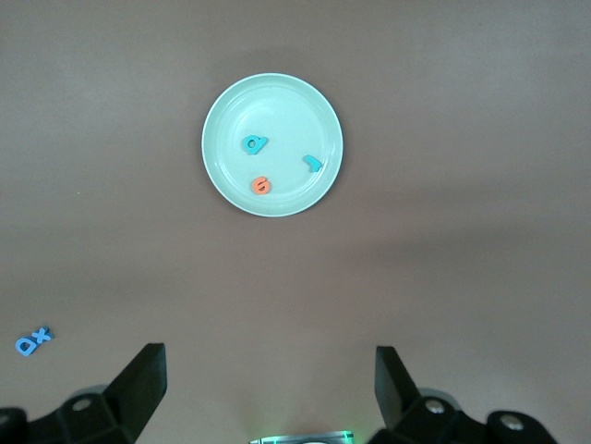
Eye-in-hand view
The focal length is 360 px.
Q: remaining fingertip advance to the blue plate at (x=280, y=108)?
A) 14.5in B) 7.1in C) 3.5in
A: A
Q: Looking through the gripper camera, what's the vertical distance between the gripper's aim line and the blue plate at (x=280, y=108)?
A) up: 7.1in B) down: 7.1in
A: A
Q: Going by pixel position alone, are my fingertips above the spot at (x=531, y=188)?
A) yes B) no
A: B
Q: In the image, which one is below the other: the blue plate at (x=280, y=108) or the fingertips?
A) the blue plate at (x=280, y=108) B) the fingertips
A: B
